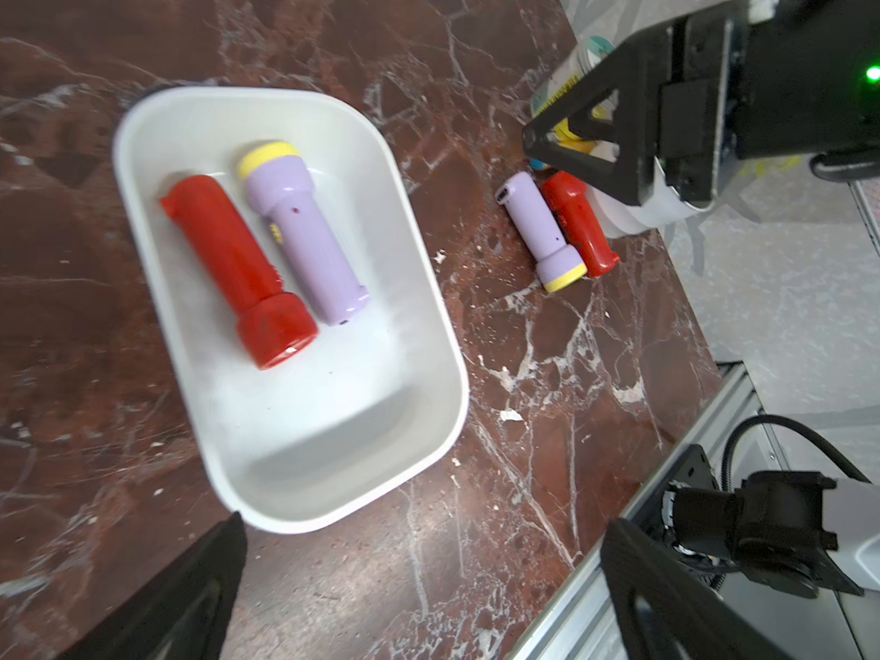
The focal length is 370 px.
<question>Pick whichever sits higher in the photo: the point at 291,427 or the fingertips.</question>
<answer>The point at 291,427.</answer>
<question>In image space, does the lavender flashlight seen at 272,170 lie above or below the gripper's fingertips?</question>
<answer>Above.</answer>
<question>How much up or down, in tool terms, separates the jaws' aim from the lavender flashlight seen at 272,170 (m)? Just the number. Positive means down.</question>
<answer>-0.064</answer>
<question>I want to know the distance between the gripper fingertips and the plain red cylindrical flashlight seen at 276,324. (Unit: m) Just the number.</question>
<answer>0.171</answer>
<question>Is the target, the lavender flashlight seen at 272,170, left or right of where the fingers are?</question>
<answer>left</answer>
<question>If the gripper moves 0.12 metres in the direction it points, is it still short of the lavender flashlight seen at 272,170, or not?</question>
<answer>Yes.</answer>
